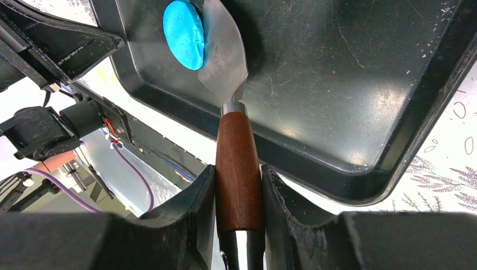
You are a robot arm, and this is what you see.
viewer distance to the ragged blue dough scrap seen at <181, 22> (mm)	224
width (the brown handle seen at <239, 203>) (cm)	2.2
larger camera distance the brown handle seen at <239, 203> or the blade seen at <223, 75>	blade
